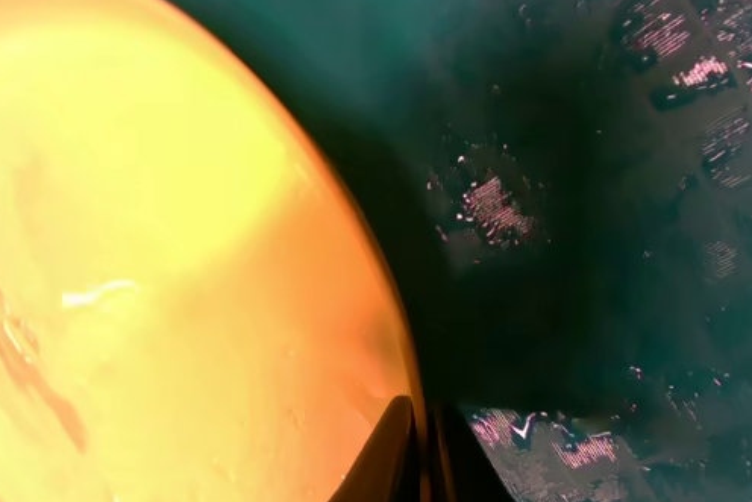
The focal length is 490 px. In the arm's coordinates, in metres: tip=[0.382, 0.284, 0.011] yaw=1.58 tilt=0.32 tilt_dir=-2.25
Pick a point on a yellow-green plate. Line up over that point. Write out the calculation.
Yellow-green plate: pixel (138, 246)
Spot straight below the gripper: (434, 393)
Offset right in the image ≈ -0.064 m
Offset up in the image ≈ 0.031 m
Image right, in the arm's axes = (cos(yaw), sin(yaw)) = (cos(1.58), sin(1.58)) = (-0.009, 1.000)
Image up, in the arm's axes = (-sin(yaw), cos(yaw)) = (-1.000, -0.009)
Move = offset right · image right + offset up · image up = -0.064 · (-0.009, 1.000) + 0.031 · (-1.000, -0.009) = (-0.030, -0.064) m
Target = tip + move = (0.382, 0.284) + (-0.030, -0.064) = (0.352, 0.220) m
Distance to move = √((-0.030)² + (-0.064)²) = 0.071 m
Lined up before the move (within 0.02 m)? 0.071 ≥ 0.02, so no
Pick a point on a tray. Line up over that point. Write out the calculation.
Tray: pixel (669, 276)
Spot straight below the gripper: (434, 393)
Offset right in the image ≈ 0.043 m
Offset up in the image ≈ 0.030 m
Image right, in the arm's axes = (cos(yaw), sin(yaw)) = (cos(1.58), sin(1.58)) = (-0.009, 1.000)
Image up, in the arm's axes = (-sin(yaw), cos(yaw)) = (-1.000, -0.009)
Move = offset right · image right + offset up · image up = 0.043 · (-0.009, 1.000) + 0.030 · (-1.000, -0.009) = (-0.030, 0.043) m
Target = tip + move = (0.382, 0.284) + (-0.030, 0.043) = (0.352, 0.327) m
Distance to move = √((-0.030)² + 0.043²) = 0.052 m
Lined up before the move (within 0.02 m)? 0.052 ≥ 0.02, so no
